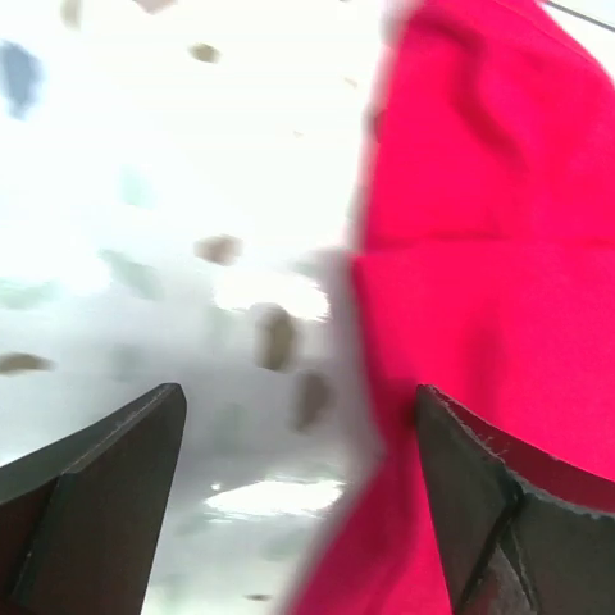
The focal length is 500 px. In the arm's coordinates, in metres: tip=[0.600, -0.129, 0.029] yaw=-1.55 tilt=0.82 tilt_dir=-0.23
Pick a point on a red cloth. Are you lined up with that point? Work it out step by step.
Red cloth: pixel (540, 265)
Going straight down, the gripper lands at: (288, 385)
Gap right in the picture ≈ 0.089 m
Gap up in the picture ≈ 0.039 m
Picture right, in the arm's axes = (cos(yaw), sin(yaw)) = (cos(-1.55), sin(-1.55)) = (0.021, -1.000)
Picture up, in the arm's axes = (-sin(yaw), cos(yaw)) = (1.000, 0.021)
Move = gap right × picture right + gap up × picture up = 0.089 × (0.021, -1.000) + 0.039 × (1.000, 0.021) = (0.041, -0.088) m
New position = tip + move = (0.600, -0.129) + (0.041, -0.088) = (0.641, -0.217) m
Length of the move = √(0.041² + (-0.088)²) = 0.097 m
Lined up (within 0.02 m)? 0.097 ≥ 0.02, so no
